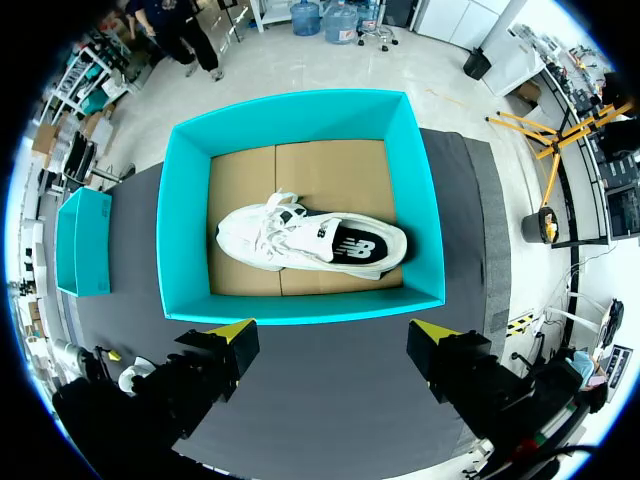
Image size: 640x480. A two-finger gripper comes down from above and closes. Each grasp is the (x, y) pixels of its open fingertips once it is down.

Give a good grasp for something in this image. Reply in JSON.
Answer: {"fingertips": [[307, 205], [312, 275]]}

